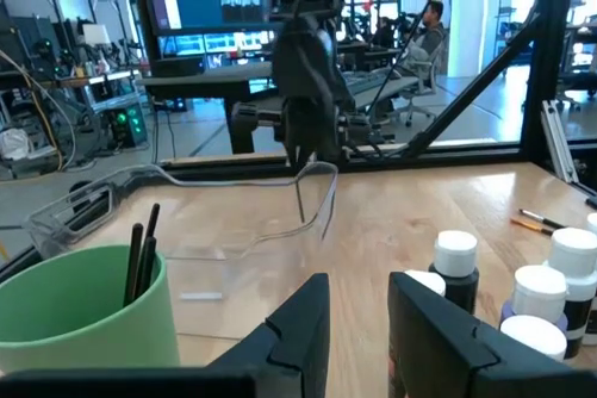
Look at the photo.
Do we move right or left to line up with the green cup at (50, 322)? left
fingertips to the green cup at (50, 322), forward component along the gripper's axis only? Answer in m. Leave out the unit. 0.085
